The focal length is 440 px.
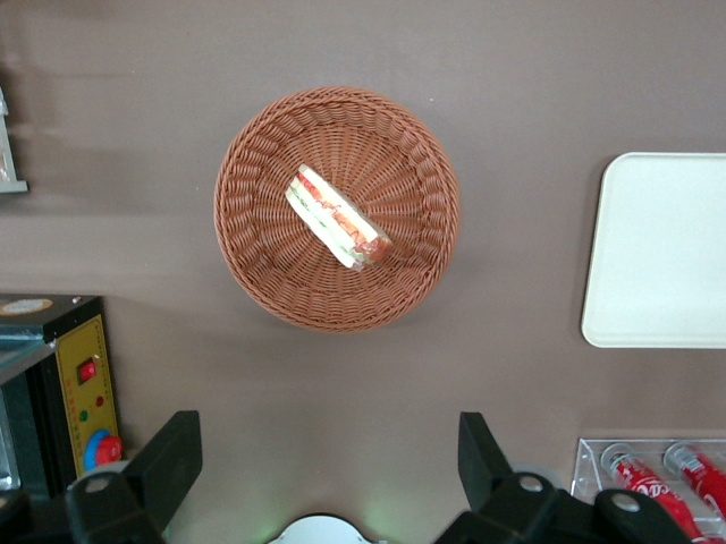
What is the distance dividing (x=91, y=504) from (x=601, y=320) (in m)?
0.66

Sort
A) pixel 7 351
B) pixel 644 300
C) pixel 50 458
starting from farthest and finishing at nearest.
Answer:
pixel 644 300, pixel 50 458, pixel 7 351

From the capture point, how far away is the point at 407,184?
0.56m

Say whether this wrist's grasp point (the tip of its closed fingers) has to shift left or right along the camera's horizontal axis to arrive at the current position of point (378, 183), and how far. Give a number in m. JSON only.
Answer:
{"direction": "right", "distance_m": 0.028}

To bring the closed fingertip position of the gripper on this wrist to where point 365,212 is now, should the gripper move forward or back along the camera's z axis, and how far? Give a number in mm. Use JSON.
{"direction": "forward", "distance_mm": 402}

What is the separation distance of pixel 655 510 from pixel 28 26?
0.72 metres

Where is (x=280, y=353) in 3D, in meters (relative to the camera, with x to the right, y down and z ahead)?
(-0.123, 0.108, 0.634)

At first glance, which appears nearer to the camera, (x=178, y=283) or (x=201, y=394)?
(x=178, y=283)

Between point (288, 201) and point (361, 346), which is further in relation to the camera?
point (361, 346)

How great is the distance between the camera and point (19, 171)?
56.8cm

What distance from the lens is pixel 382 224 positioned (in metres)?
0.57

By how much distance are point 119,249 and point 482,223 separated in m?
0.49

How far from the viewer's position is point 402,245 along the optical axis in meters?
0.58

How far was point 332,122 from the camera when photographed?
0.54 m

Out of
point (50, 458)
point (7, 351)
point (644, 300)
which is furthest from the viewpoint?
point (644, 300)

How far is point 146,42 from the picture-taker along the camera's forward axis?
52.9cm

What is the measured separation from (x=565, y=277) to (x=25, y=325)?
67.2 centimetres

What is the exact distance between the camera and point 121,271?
1.976 ft

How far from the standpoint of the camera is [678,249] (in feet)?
1.95

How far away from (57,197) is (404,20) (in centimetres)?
49.9

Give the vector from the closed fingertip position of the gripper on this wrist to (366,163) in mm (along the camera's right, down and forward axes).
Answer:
(13, -196, 389)

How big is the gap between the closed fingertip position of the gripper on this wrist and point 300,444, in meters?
0.56

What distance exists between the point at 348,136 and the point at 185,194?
8.95 inches

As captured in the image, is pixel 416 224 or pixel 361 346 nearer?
pixel 416 224

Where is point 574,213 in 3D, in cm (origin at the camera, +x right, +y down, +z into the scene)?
(27.7, -8.6, 58.3)

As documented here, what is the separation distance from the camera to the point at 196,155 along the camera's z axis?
1.846 feet

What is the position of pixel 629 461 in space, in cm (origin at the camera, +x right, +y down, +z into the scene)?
(38.9, 27.3, 64.7)
